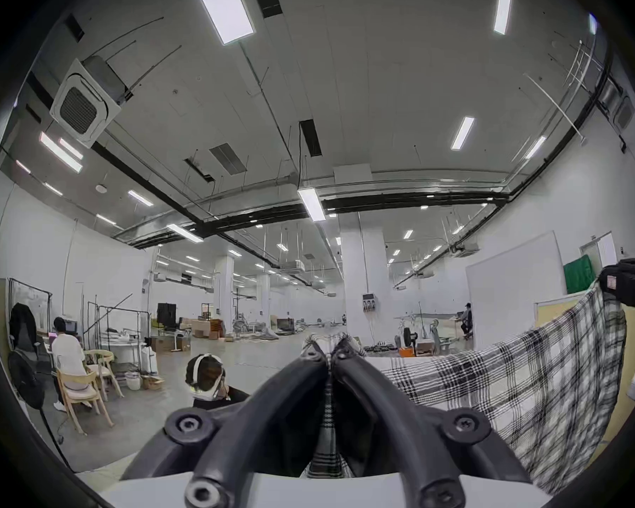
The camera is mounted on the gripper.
**Question:** Please report the distance between the lens and the surface at (346,266). In m, please.
**Answer:** 4.36 m

**Question:** Which is nearest the camera out of the surface at (216,179) and the surface at (331,202)?
**Answer:** the surface at (331,202)

**Question:** Say whether the surface at (386,134) is located less than 9 m from the camera that shot this.
**Answer:** yep

**Question:** does the surface at (354,145) sit further than 2.5 m away from the lens
**Answer:** yep

**Question:** What distance is there between the surface at (285,215) and the surface at (354,145) (m)?
**Answer:** 2.45 m

**Question:** Depth to the surface at (381,81), please. In m, please.
**Answer:** 2.71 m

**Question:** Please estimate how far the surface at (346,266) lies from the surface at (331,202). In m, please.
**Answer:** 1.42 m

**Question:** I want to know how far the surface at (285,215) is from the camera. In m, please.
**Answer:** 4.32 m

